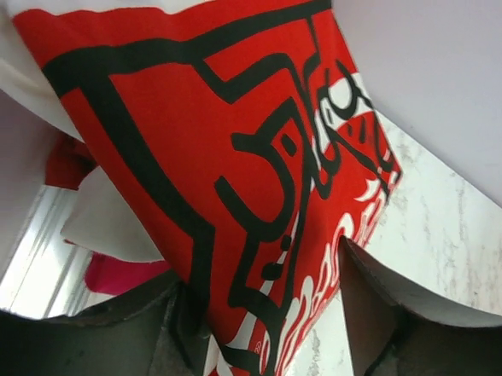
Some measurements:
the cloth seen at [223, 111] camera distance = 12.0 cm
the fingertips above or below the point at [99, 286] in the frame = above
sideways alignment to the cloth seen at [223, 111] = 1.8 cm to the left
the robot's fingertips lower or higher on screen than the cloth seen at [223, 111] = lower
